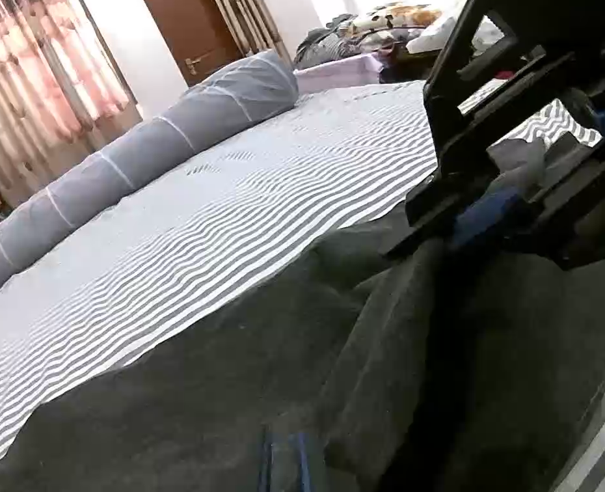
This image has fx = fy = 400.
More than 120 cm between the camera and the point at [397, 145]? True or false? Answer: False
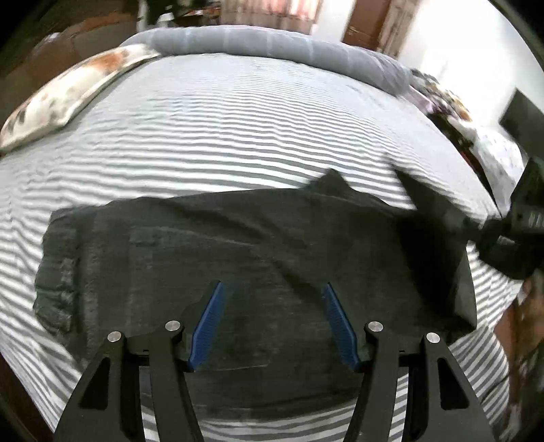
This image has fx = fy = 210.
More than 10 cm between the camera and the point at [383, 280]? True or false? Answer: True
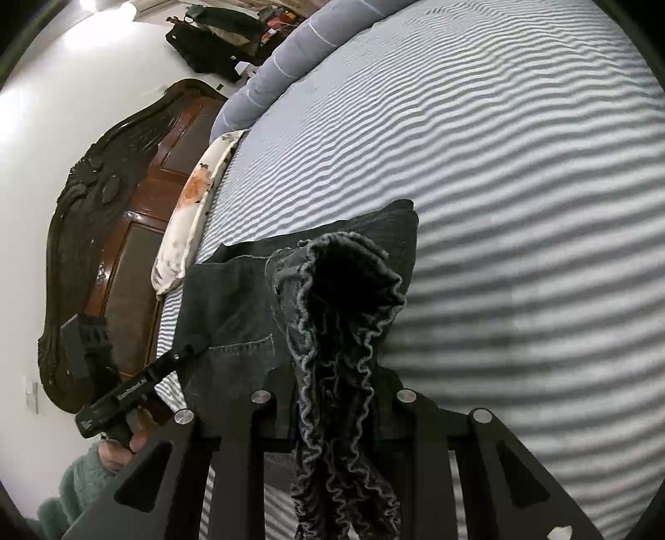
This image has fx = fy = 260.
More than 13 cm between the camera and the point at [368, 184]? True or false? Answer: True
